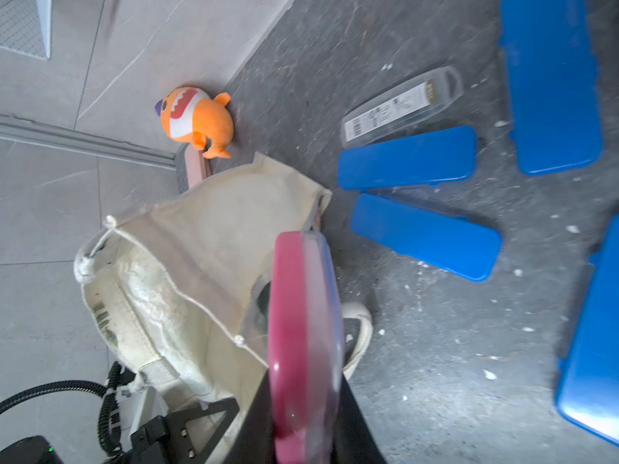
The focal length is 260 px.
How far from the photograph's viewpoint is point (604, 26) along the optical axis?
0.676 feet

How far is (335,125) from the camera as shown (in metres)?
0.38

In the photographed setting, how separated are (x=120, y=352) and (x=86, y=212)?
21.15 inches

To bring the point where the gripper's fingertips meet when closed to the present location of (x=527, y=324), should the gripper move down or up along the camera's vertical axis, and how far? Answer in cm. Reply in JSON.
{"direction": "down", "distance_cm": 2.8}

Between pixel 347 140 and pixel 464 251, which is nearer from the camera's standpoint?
pixel 464 251

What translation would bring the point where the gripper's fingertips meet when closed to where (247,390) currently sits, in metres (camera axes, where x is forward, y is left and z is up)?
(0.269, 0.087, -0.156)

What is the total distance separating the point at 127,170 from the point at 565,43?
0.89 m

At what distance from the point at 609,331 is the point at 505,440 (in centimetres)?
13.2

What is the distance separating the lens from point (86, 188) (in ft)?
2.17

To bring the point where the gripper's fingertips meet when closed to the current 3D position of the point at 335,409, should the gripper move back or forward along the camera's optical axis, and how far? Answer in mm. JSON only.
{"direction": "back", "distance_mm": 33}

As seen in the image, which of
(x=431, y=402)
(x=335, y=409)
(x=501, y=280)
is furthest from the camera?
(x=431, y=402)

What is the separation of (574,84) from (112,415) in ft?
1.77

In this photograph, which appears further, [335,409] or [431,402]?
[431,402]

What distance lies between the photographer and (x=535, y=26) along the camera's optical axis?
0.22 metres

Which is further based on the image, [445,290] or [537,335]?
[445,290]

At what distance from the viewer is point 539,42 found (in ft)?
0.72

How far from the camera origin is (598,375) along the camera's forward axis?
0.20m

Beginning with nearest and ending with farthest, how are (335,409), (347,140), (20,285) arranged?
(335,409), (347,140), (20,285)

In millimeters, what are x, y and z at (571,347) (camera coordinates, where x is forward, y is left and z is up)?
(209, -211, -87)

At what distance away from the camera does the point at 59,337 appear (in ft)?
1.82

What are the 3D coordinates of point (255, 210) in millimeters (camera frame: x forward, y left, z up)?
(282, 59, 21)

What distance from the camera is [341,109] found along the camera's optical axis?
0.38 meters

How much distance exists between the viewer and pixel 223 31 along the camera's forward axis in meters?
0.50

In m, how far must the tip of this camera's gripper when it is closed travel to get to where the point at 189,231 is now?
0.18

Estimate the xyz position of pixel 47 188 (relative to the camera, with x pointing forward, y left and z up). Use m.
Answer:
(0.613, 0.618, 0.095)

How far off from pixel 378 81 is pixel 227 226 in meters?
0.26

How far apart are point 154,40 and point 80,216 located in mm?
429
